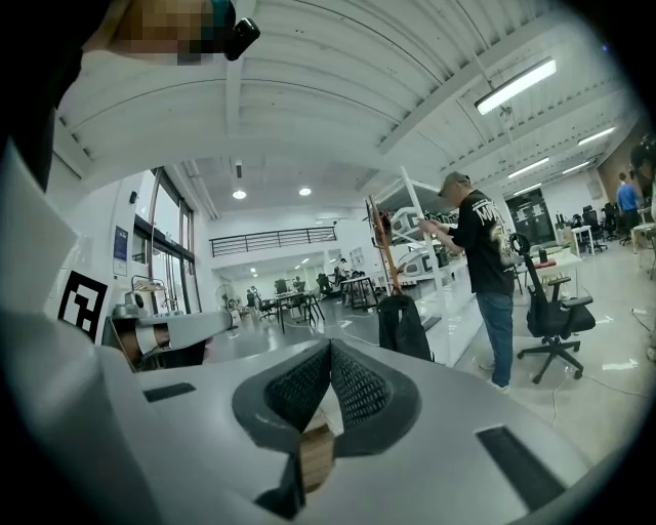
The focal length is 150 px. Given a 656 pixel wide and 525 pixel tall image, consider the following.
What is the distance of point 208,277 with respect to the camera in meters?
4.993

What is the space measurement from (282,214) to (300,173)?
2.317 meters

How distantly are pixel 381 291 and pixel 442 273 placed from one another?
4.030 metres

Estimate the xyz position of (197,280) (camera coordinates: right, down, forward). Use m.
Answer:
(-4.570, 0.569, 4.328)

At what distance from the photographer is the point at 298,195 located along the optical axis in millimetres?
6103

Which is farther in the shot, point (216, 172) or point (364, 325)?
point (216, 172)

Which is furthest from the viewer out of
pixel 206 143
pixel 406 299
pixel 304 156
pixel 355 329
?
pixel 355 329

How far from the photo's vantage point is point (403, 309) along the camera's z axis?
0.915 m

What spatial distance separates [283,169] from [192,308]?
17.483 feet

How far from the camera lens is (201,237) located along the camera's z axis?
4846 mm

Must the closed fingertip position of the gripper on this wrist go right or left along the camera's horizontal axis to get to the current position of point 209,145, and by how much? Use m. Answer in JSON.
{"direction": "left", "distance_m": 1.257}

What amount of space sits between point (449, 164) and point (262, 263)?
22.133 ft

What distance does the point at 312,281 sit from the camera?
6.366 m

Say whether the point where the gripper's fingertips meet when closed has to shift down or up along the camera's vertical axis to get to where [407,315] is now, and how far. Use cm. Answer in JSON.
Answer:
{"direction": "down", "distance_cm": 25.6}

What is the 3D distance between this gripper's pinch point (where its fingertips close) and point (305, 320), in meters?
3.867

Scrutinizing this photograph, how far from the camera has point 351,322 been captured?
285.5cm

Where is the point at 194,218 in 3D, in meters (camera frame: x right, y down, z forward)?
(-5.184, -1.716, 4.636)

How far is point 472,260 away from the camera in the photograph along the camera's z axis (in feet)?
2.595

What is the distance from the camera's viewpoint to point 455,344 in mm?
1320

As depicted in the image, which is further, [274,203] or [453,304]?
[274,203]

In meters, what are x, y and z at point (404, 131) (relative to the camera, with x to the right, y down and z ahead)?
(0.940, -1.680, 1.492)

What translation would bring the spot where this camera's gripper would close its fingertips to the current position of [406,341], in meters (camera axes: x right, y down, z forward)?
(0.460, 0.412, 0.701)

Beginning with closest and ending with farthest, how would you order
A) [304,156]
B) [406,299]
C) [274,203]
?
[406,299] → [304,156] → [274,203]

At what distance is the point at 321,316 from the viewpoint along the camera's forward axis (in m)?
3.745

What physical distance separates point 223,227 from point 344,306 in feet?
19.378

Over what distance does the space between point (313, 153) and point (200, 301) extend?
221.75 inches
